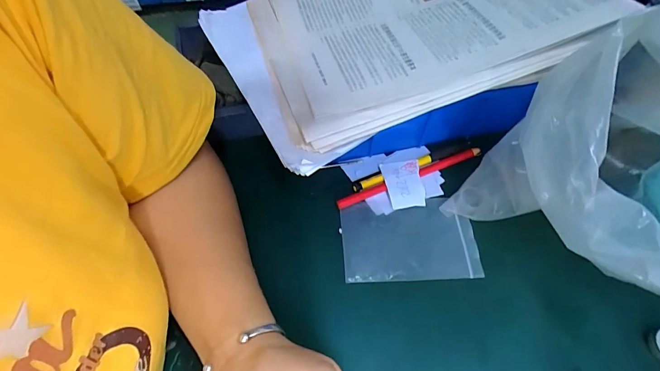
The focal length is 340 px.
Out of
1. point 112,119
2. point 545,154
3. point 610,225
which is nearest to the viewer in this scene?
point 112,119

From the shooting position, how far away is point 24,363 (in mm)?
151

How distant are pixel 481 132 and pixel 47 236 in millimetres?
367

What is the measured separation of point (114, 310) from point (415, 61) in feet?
0.900

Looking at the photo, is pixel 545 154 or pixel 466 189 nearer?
pixel 545 154

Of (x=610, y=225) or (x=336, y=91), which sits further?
(x=336, y=91)

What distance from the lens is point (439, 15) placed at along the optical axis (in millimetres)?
308

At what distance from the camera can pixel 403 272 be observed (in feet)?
1.004

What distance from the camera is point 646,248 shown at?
208mm

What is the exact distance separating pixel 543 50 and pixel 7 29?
315mm

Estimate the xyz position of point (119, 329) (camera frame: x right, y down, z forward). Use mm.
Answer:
(-120, 82, 193)

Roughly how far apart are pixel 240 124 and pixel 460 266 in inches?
9.84

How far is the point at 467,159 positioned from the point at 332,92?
178 mm

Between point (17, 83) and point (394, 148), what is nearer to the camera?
point (17, 83)

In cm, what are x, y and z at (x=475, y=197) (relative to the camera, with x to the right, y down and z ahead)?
(14.3, 1.2, 33.4)

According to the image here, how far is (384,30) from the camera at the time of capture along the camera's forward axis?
1.034 feet

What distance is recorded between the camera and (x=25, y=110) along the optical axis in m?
0.139

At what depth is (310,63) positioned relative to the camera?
12.07 inches

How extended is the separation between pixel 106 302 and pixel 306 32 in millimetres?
278

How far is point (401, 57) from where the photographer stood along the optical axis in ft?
0.938

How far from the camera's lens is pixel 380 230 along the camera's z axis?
1.066ft

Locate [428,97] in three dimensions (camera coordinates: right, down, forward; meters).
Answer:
(0.074, -0.065, 0.253)

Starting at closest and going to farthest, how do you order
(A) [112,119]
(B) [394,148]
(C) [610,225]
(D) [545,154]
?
(A) [112,119], (C) [610,225], (D) [545,154], (B) [394,148]
